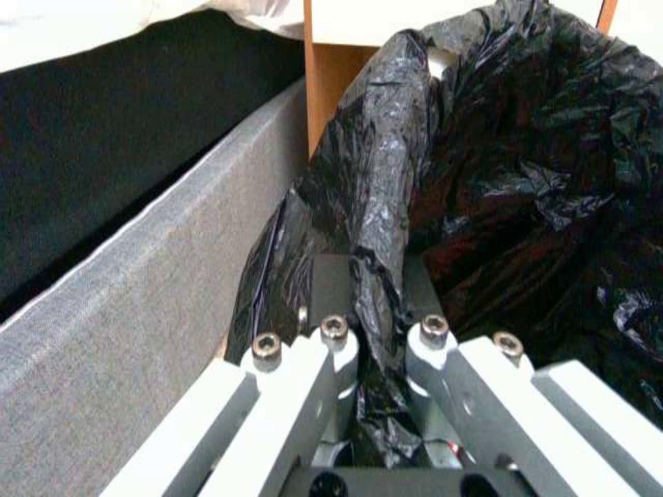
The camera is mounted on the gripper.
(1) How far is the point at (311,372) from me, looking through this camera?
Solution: 8.1 cm
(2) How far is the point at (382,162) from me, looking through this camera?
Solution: 11.1 cm
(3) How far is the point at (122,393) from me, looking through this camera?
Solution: 31.8 cm
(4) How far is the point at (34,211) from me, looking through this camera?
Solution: 25.4 cm
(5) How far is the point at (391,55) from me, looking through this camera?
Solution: 12.8 cm
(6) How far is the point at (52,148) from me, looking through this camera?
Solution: 26.2 cm
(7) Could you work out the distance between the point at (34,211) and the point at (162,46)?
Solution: 18.4 cm
